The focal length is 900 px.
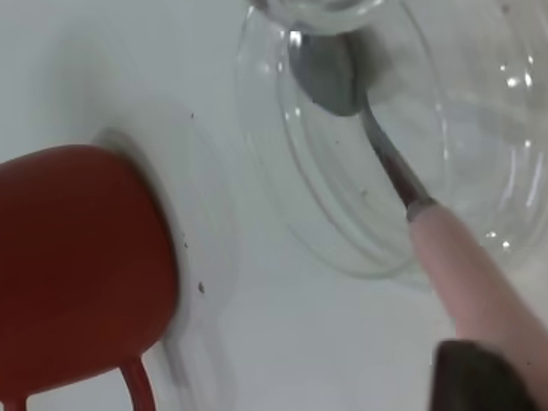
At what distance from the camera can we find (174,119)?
31.8cm

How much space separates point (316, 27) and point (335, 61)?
0.53 inches

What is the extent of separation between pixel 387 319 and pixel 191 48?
0.360ft

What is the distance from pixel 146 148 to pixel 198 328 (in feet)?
0.236

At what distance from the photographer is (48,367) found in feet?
1.058

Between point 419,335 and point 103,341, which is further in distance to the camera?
point 103,341

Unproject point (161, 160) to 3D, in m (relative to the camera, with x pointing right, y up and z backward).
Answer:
(-0.042, 0.017, -0.335)

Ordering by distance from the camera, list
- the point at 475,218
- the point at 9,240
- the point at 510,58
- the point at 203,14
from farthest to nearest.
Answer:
the point at 9,240, the point at 203,14, the point at 475,218, the point at 510,58

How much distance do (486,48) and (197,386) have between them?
0.705 feet

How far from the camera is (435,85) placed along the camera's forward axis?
0.685ft

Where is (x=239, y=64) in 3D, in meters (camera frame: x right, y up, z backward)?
(-0.010, 0.043, -0.273)

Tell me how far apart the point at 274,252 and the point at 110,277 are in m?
0.071

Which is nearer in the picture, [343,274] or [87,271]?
[343,274]

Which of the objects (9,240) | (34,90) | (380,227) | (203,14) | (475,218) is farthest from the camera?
(34,90)

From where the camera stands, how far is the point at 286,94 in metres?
0.258

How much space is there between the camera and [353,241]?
252 millimetres

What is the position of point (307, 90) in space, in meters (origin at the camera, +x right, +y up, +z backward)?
(0.009, 0.031, -0.241)

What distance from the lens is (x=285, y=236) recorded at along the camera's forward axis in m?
0.279

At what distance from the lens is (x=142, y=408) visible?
14.19 inches

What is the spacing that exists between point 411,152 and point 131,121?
0.155 meters

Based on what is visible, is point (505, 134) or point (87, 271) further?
point (87, 271)

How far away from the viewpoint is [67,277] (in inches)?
12.44

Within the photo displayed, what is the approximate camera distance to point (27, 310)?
0.308 meters
